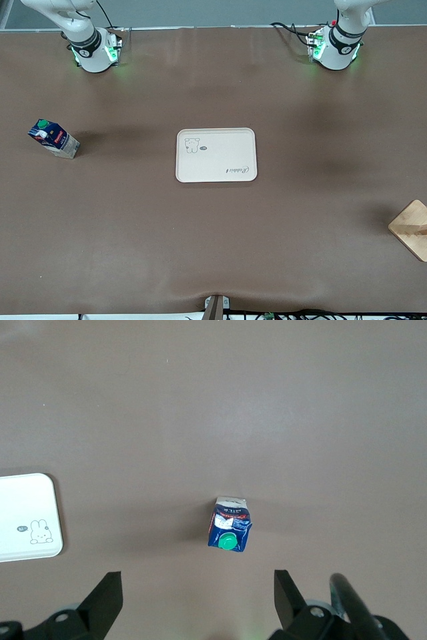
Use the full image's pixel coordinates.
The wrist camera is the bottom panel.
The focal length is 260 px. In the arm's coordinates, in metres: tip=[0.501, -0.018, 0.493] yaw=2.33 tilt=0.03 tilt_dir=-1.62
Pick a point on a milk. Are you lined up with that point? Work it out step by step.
Milk: pixel (231, 532)
Going straight down, the gripper lands at: (213, 486)
Gap right in the picture ≈ 0.036 m
Gap up in the picture ≈ -0.060 m
Picture right, in the arm's axes = (cos(yaw), sin(yaw)) = (cos(2.33), sin(2.33)) = (-0.688, 0.725)
Picture up, in the arm's axes = (-sin(yaw), cos(yaw)) = (-0.725, -0.688)
Move = gap right × picture right + gap up × picture up = 0.036 × (-0.688, 0.725) + (-0.060) × (-0.725, -0.688) = (0.019, 0.067) m
New position = tip + move = (0.501, -0.018) + (0.019, 0.067) = (0.520, 0.049) m
Length of the move = √(0.019² + 0.067²) = 0.070 m
Lined up (within 0.02 m)? 0.070 ≥ 0.02, so no
